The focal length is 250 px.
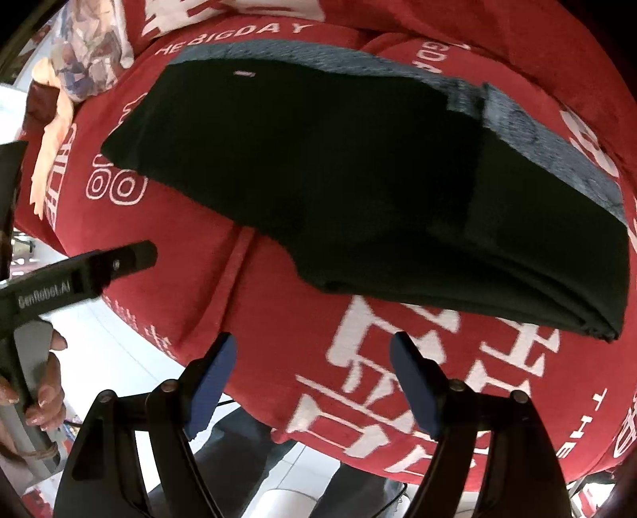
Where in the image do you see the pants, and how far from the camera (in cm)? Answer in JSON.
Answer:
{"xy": [318, 192], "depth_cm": 16.6}

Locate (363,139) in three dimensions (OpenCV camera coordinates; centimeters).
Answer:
(3.9, -10.0, 16.4)

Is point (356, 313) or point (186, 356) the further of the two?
point (186, 356)

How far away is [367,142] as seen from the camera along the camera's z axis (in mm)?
163

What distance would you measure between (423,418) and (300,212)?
14.3 centimetres

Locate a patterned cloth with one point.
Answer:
(92, 47)

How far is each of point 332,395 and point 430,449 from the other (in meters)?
0.110

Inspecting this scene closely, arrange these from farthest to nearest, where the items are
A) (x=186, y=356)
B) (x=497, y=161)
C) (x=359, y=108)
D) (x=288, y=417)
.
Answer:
(x=186, y=356) → (x=288, y=417) → (x=359, y=108) → (x=497, y=161)

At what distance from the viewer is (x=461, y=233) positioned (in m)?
0.122

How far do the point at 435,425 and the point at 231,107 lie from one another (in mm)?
259

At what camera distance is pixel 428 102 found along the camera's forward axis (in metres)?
0.146

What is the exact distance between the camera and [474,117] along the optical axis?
0.124 metres

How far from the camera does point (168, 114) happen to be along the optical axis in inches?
7.31

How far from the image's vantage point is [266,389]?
0.647 ft

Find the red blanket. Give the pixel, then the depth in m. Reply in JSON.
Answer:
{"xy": [312, 352], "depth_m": 0.179}

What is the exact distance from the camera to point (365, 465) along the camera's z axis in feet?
0.606

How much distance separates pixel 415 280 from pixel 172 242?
21.1 cm

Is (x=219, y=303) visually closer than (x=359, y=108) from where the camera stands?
No

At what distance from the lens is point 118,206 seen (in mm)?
220

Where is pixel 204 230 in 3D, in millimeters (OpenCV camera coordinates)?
(-98, -38, 206)
